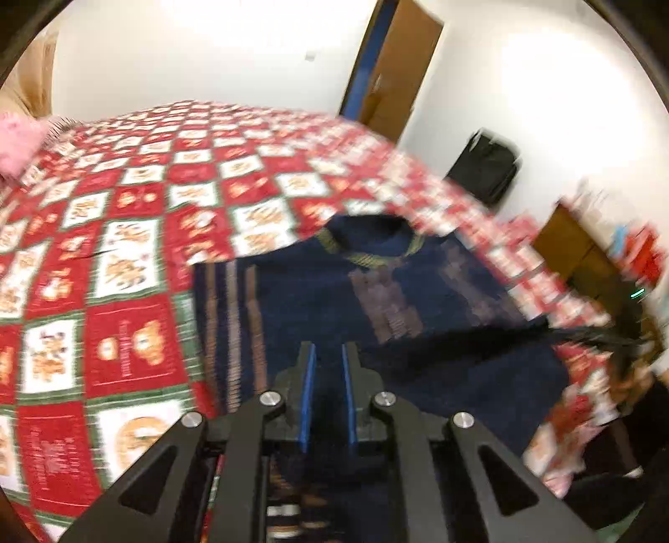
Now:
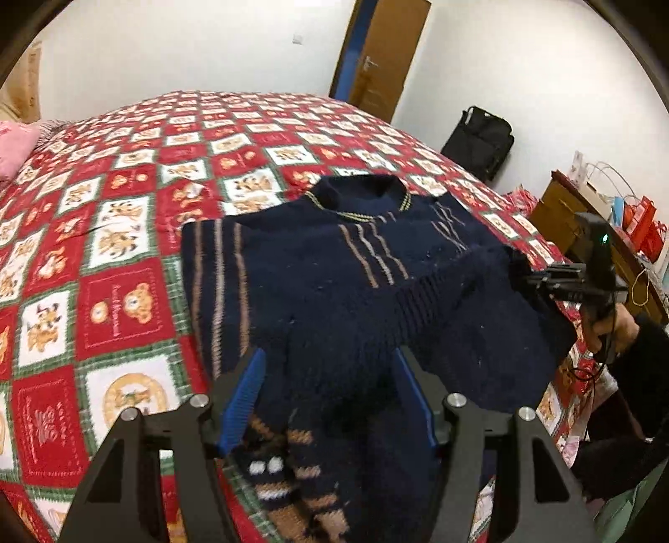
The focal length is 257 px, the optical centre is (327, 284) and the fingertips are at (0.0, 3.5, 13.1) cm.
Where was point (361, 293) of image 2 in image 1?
[368, 350]
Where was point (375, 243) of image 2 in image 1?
[383, 294]
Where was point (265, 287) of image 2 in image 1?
[278, 339]
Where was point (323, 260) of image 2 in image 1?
[333, 311]
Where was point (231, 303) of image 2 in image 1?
[246, 357]
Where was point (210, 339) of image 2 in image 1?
[225, 394]
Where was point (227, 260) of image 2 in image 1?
[242, 308]
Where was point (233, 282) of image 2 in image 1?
[247, 334]
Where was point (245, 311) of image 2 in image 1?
[260, 367]
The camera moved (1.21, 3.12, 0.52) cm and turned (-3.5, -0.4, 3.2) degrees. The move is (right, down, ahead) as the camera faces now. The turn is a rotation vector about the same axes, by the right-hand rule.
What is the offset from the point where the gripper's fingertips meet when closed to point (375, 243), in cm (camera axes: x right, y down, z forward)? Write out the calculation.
Same point in image 1: (383, 294)
Lens distortion: small
With the camera's turn undone = (383, 294) rotated by (3.5, 0.4, -3.2) degrees = (385, 275)
Parallax in y = 275 - 243 = 32 px
Pixels from centre = 275 - 284 = -9 px
Depth = (focal length * move down - pixels from centre * move ahead) / parallax = (257 * 3.12 - (-9) * 0.52) / 32 = (801.84 - (-4.68)) / 32 = 806.52 / 32 = 25.2 cm
Right of the camera = (x - centre x) * depth / focal length = (375 - 327) * 25.2 / 257 = 4.7 cm
Down from the camera = (y - centre y) * depth / focal length = (243 - 284) * 25.2 / 257 = -4.0 cm
Offset = (right, down, depth) - fingertips = (4.7, -4.0, 25.2) - (0.0, 3.5, 13.1) = (4.7, -7.5, 12.1) cm
Between the fingers? no
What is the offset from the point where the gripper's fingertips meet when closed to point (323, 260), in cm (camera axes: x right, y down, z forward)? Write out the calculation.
Same point in image 1: (333, 311)
Lens distortion: small
With the camera's turn undone = (333, 311) rotated by (3.5, 0.4, -3.2) degrees = (336, 295)
Parallax in y = 295 - 260 = 35 px
Pixels from centre = 295 - 284 = 11 px
Depth = (focal length * move down - pixels from centre * move ahead) / parallax = (257 * 3.12 - 11 * 0.52) / 35 = (801.84 - 5.72) / 35 = 796.12 / 35 = 22.7 cm
Right of the camera = (x - centre x) * depth / focal length = (323 - 327) * 22.7 / 257 = -0.4 cm
Down from the camera = (y - centre y) * depth / focal length = (260 - 284) * 22.7 / 257 = -2.1 cm
Offset = (right, down, depth) - fingertips = (-0.4, -2.1, 22.7) - (0.0, 3.5, 13.1) = (-0.4, -5.6, 9.6) cm
Between the fingers? no
